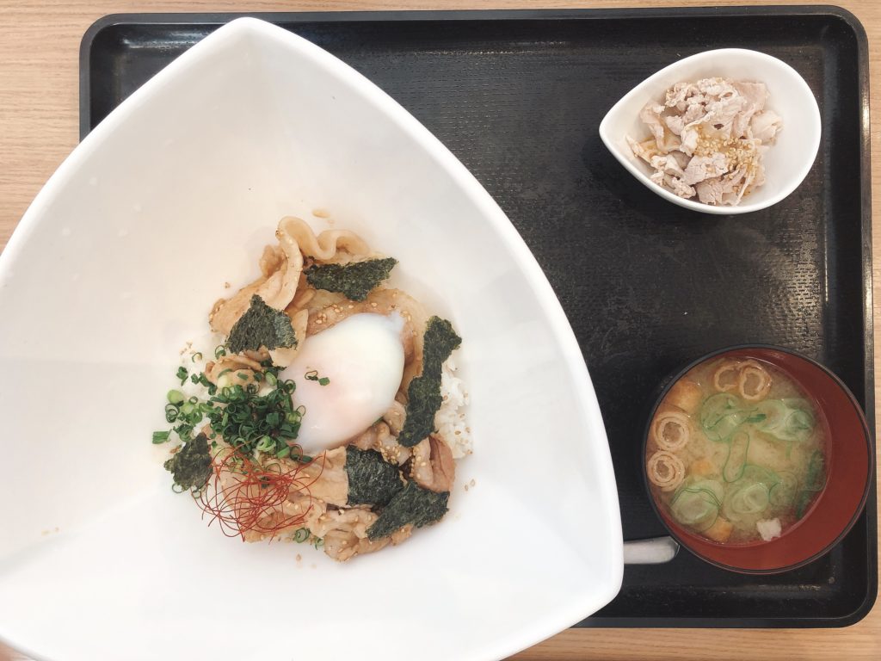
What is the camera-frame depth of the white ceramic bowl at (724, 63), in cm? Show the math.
Edges: (598, 131), (821, 131)
Actual span across the line of sight: about 11.8 cm
Span in the image = 821 - 598 = 223 px
Focal length: about 710 px
Distance from the camera = focal length * actual span / span in the image = 710 * 11.8 / 223 = 37.6 cm
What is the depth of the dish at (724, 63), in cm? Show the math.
Edges: (598, 131), (821, 131)
Actual span across the line of sight: about 11.8 cm
Span in the image = 821 - 598 = 223 px
Distance from the camera = focal length * actual span / span in the image = 710 * 11.8 / 223 = 37.6 cm
